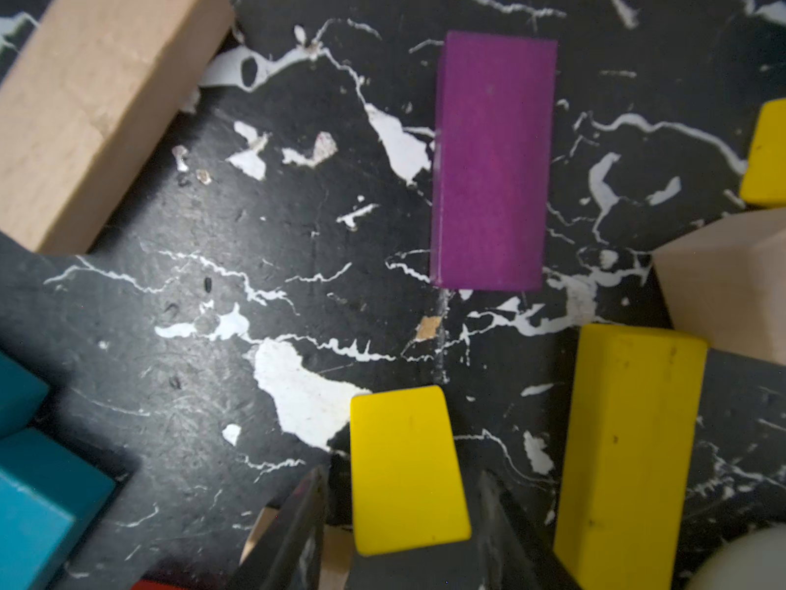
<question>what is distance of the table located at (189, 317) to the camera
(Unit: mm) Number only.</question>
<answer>95</answer>
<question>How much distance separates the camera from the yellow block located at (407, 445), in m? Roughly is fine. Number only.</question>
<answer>0.09</answer>
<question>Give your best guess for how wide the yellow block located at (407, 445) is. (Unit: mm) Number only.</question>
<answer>27</answer>
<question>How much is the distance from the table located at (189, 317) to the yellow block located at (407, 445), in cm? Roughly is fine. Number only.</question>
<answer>7</answer>
